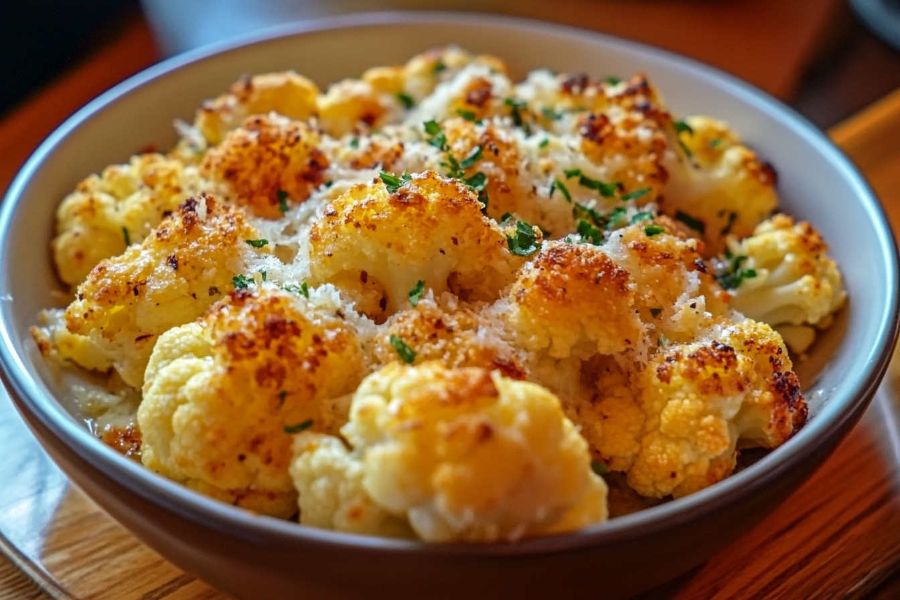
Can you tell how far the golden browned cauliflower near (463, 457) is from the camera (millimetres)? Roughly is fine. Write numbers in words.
One hundred ninety-seven millimetres.

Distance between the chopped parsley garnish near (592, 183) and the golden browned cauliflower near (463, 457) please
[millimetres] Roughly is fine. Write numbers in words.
Ninety-nine millimetres.

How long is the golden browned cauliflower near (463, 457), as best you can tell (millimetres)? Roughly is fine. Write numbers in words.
Forty-eight millimetres.

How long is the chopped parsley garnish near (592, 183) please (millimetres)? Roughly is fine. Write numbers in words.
Twelve millimetres.

